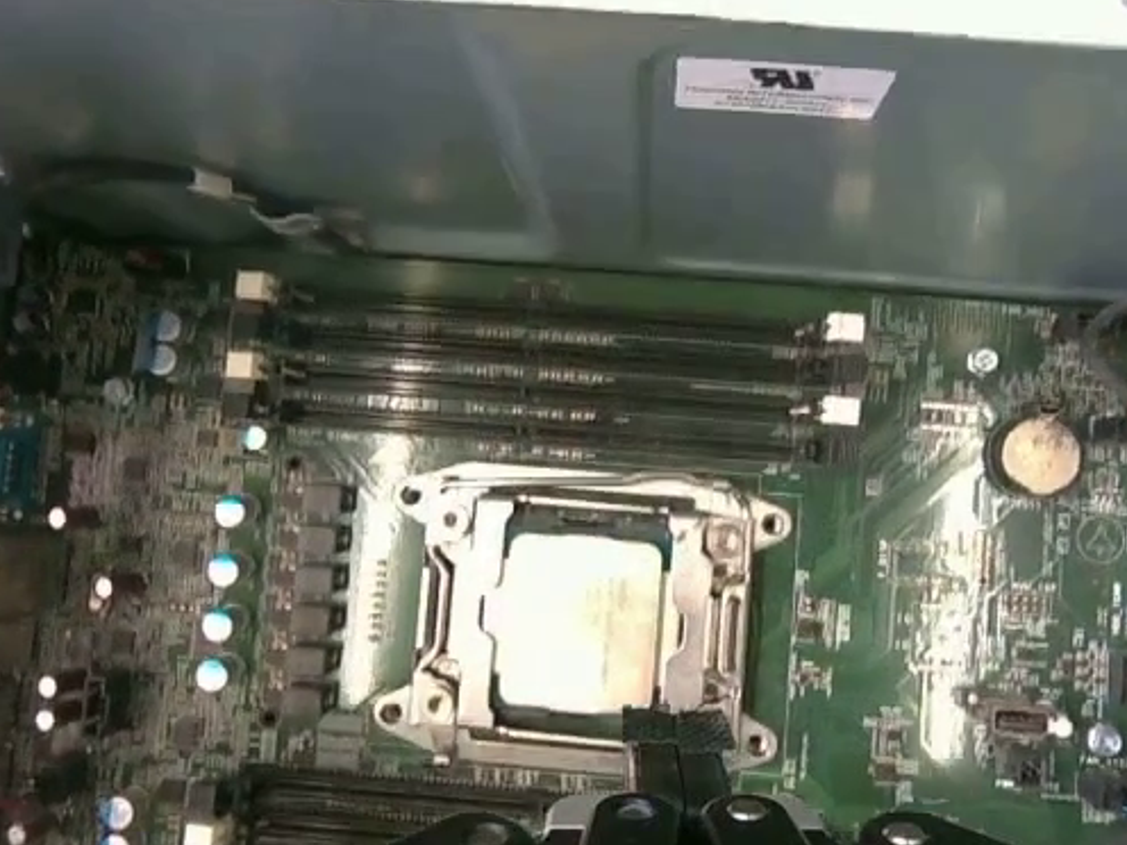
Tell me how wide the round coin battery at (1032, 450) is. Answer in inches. ~1.0 inches
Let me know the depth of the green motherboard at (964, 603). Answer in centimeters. ~23.3 centimeters
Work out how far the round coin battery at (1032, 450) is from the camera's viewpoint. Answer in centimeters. ~23.0 centimeters
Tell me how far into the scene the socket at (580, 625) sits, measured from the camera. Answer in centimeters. ~22.7 centimeters
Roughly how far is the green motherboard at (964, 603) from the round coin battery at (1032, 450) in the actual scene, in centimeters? ~4.3 centimeters
